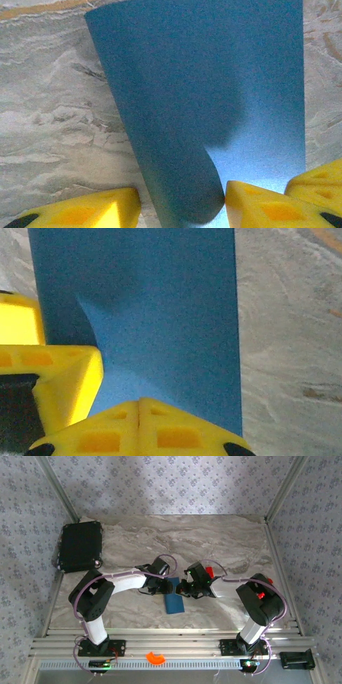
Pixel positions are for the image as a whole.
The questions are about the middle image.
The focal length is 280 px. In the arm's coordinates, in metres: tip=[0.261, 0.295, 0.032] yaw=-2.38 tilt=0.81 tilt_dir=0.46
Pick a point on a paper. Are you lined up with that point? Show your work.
Paper: pixel (149, 253)
Where the gripper would land if it went straight down: (165, 397)
Gap right in the image ≈ -0.005 m
Gap up in the image ≈ 0.052 m
Image right, in the arm's axes = (cos(yaw), sin(yaw)) = (cos(-2.38), sin(-2.38)) = (-0.724, -0.690)
Image up, in the arm's axes = (-sin(yaw), cos(yaw)) = (0.690, -0.724)
Move = gap right × image right + gap up × image up = -0.005 × (-0.724, -0.690) + 0.052 × (0.690, -0.724) = (0.039, -0.034) m
Target = tip + move = (0.261, 0.295) + (0.039, -0.034) = (0.300, 0.261) m
Distance to move = √(0.039² + (-0.034)²) = 0.052 m
Lined up (within 0.02 m)? 0.052 ≥ 0.02, so no
